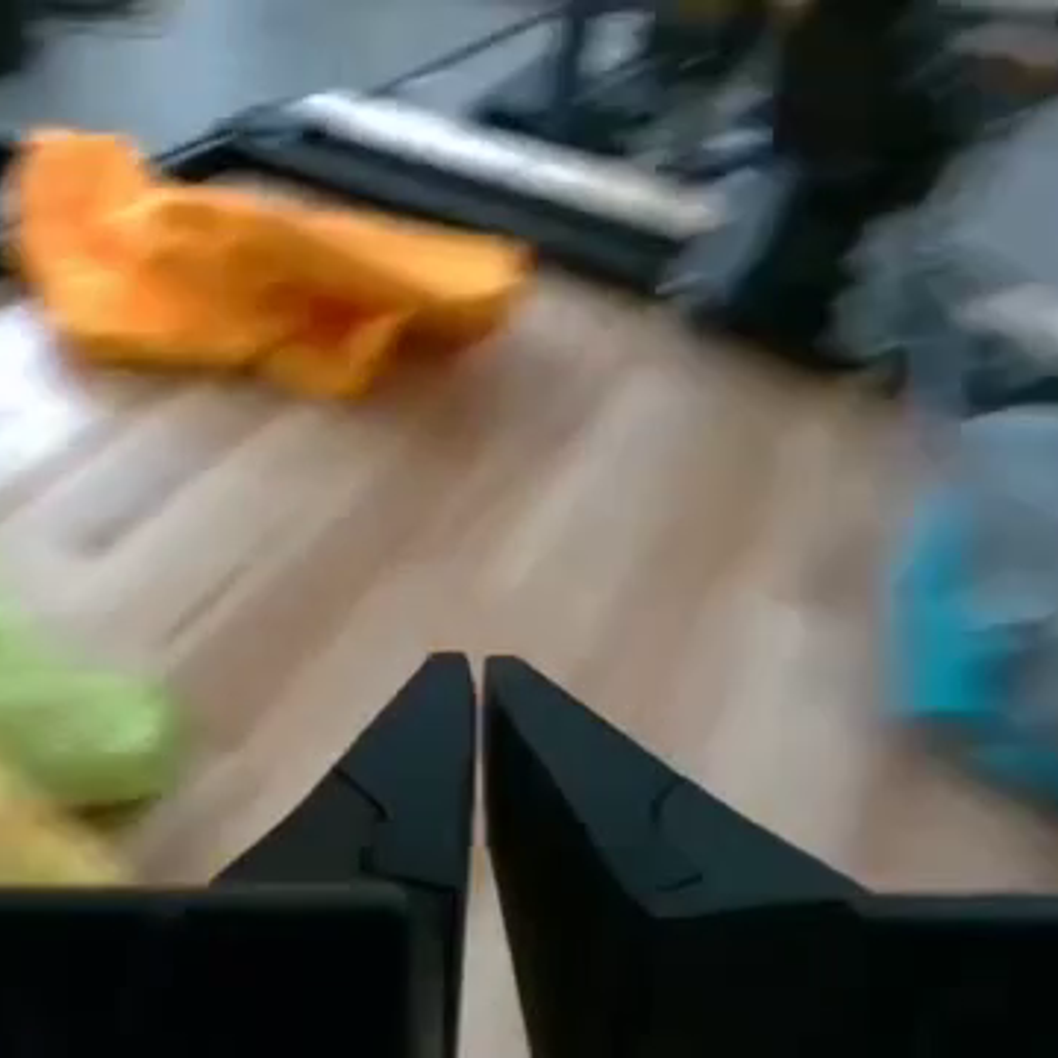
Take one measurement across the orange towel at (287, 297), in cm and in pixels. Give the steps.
True size ≈ 23.5 cm
Endpoints: (17, 225), (468, 345)
Size in the image = √((468 - 17)² + (345 - 225)²) = 467 px
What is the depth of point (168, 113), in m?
2.933
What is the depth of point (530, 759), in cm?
7.8
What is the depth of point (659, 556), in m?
0.380
